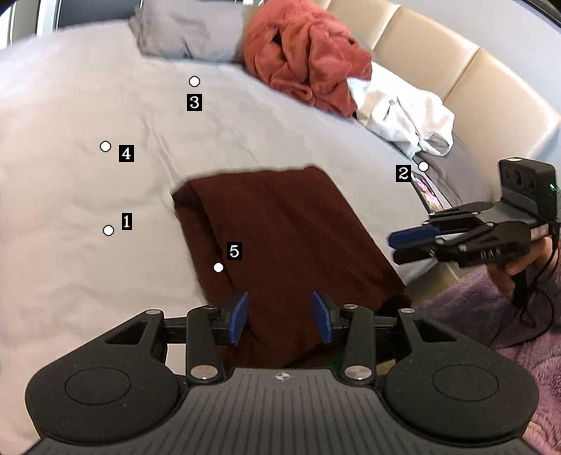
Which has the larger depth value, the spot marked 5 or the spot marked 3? The spot marked 3
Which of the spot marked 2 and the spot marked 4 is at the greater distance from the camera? The spot marked 2
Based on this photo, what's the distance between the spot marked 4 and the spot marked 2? Approx. 28.9 inches
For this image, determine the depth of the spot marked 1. Approx. 8.4 inches
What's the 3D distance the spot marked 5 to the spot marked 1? Approx. 4.7 inches
